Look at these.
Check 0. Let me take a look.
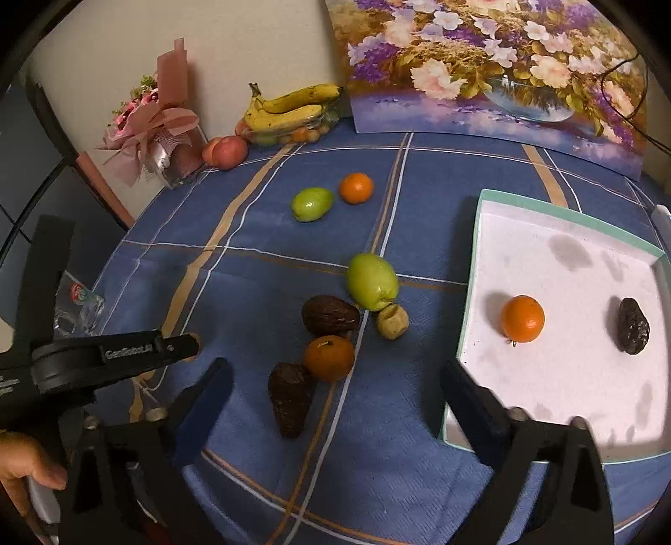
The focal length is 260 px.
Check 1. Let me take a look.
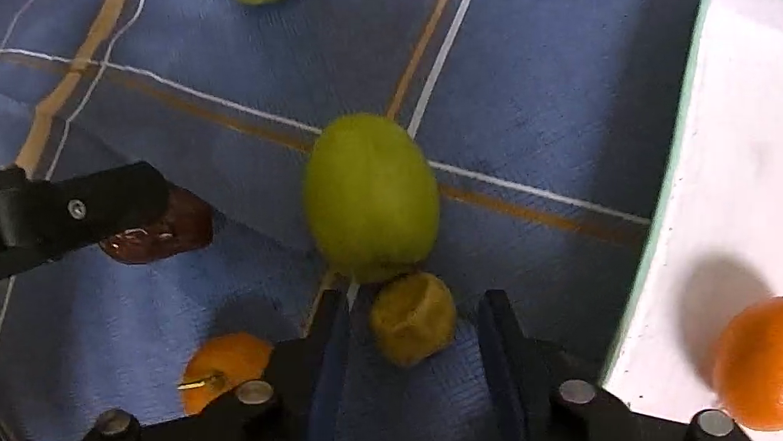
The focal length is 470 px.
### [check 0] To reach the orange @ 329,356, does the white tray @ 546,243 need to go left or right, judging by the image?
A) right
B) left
B) left

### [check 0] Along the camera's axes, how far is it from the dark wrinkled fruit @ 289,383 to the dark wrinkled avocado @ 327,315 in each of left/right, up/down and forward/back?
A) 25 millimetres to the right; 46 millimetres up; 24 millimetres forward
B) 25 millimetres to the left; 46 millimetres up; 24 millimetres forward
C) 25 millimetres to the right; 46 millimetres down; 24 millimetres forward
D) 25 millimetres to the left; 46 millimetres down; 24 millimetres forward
A) 25 millimetres to the right; 46 millimetres up; 24 millimetres forward

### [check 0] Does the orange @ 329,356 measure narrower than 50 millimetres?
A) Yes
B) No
A) Yes

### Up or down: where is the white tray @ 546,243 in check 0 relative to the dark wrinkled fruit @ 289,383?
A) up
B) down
A) up

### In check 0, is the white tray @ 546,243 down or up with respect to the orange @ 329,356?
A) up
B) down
A) up

